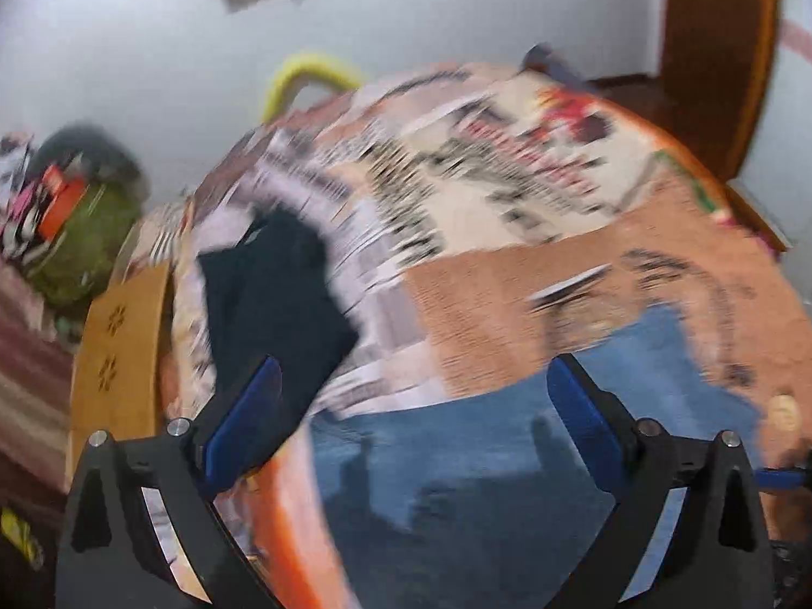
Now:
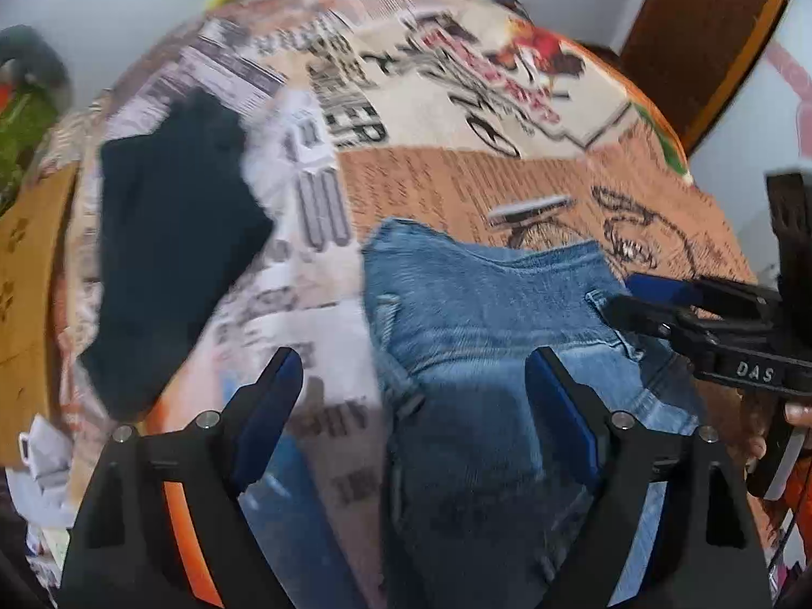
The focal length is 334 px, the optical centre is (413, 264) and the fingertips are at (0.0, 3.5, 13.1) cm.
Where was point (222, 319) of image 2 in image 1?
[323, 403]
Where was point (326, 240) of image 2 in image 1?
[403, 341]
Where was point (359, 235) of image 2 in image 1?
[429, 333]
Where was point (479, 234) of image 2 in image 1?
[524, 317]
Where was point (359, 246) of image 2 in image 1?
[430, 341]
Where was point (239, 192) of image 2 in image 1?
[325, 302]
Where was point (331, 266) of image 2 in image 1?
[410, 359]
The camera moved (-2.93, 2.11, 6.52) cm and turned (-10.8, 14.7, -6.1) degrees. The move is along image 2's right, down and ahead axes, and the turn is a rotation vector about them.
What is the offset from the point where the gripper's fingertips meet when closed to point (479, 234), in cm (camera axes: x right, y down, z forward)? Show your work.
Same point in image 1: (524, 317)
Lens distortion: too large to triangulate
Depth ≈ 22.7 cm
Right of the camera = (x − centre x) × depth ÷ focal length = (479 − 413) × 22.7 ÷ 334 = 4.5 cm
Down from the camera = (y − centre y) × depth ÷ focal length = (234 − 264) × 22.7 ÷ 334 = -2.0 cm
From the fingertips = (right, down, depth) − fingertips = (4.5, -2.0, 22.7) − (0.0, 3.5, 13.1) = (4.5, -5.5, 9.6) cm
Would the fingertips close on that exact spot? no
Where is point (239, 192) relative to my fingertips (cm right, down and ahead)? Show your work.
Same point in image 1: (325, 302)
Lens distortion: too large to triangulate
Depth ≈ 18.2 cm
Right of the camera ≈ -10.7 cm
Down from the camera ≈ -4.4 cm
From the fingertips = (right, down, depth) − fingertips = (-10.7, -4.4, 18.2) − (0.0, 3.5, 13.1) = (-10.7, -7.9, 5.1) cm
Would the fingertips close on that exact spot? no
